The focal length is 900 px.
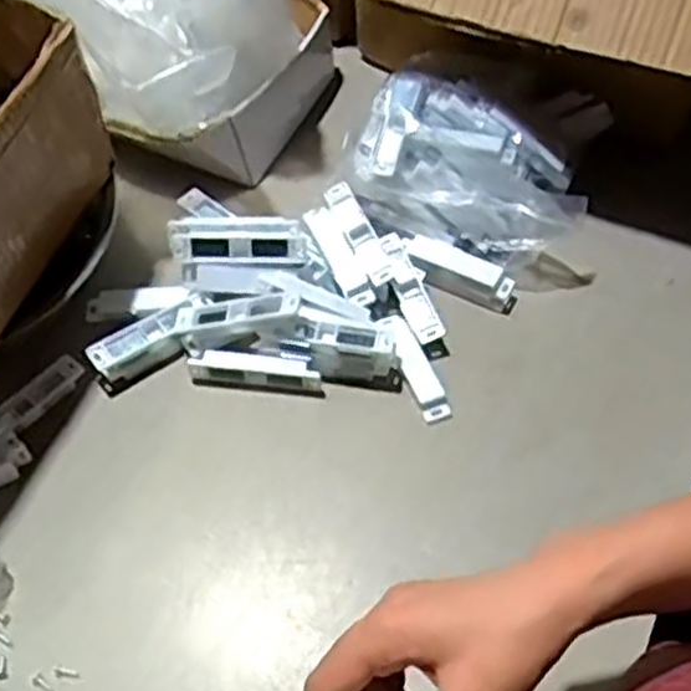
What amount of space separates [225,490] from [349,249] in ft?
0.658

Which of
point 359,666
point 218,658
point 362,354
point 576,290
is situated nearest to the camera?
point 359,666

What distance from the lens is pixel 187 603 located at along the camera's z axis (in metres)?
0.550

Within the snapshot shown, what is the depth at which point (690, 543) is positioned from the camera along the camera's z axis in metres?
0.402

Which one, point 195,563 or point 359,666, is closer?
point 359,666

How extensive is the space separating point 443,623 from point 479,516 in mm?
222

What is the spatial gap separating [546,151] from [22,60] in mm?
374

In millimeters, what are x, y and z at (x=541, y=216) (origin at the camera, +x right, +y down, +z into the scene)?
(146, -94, 667)

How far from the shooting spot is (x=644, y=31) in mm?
602

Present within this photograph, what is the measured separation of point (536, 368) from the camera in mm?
658

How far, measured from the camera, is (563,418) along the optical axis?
645mm

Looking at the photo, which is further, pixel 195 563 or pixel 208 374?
pixel 208 374

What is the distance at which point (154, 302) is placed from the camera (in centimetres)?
67.6

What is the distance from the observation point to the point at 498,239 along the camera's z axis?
68.4cm

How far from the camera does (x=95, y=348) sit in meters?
0.632

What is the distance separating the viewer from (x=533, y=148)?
0.695 meters

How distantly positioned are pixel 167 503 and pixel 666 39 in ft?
1.485

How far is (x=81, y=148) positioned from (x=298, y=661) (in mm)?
360

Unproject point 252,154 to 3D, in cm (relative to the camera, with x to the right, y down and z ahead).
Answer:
(-7.3, -15.1, 73.9)

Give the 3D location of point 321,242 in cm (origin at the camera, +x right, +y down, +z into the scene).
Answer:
(-1.7, -7.6, 68.3)

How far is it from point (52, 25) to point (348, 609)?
0.394 metres

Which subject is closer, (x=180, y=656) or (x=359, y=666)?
(x=359, y=666)

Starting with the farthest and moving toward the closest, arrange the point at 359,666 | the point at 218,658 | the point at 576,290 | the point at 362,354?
the point at 576,290, the point at 362,354, the point at 218,658, the point at 359,666
